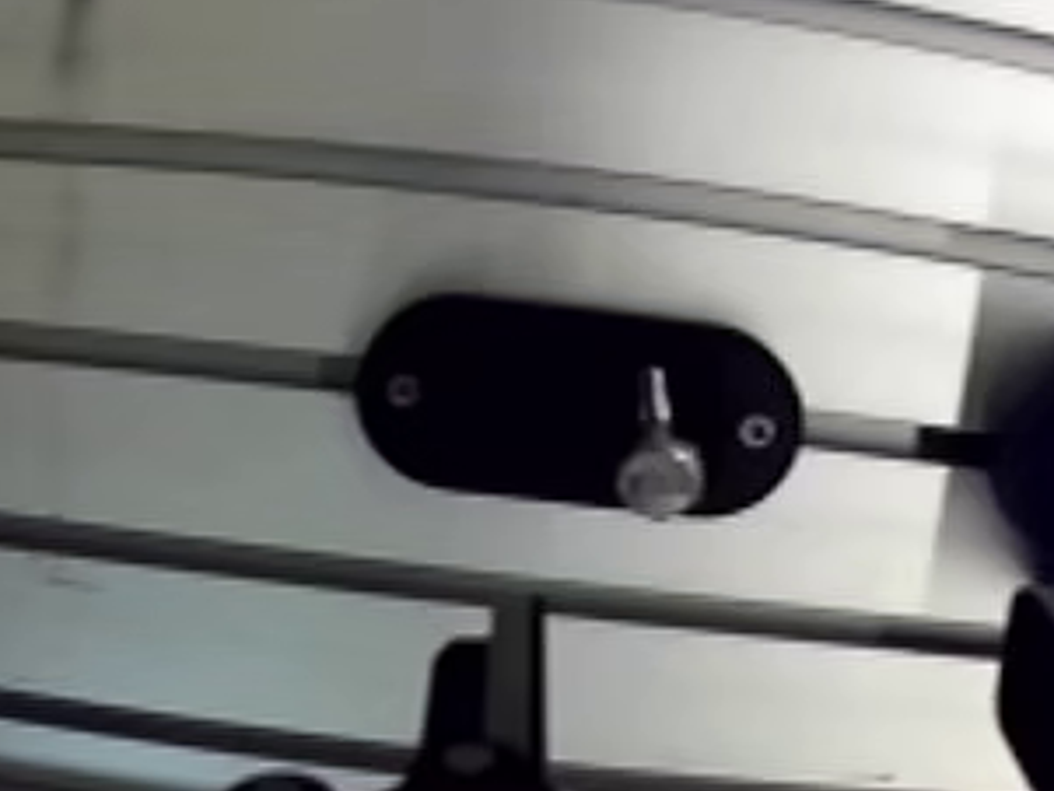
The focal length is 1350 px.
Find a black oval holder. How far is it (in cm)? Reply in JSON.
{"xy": [502, 379], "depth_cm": 30.7}
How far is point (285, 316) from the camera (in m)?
0.313
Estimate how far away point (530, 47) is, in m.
0.296
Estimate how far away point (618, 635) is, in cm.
33.6
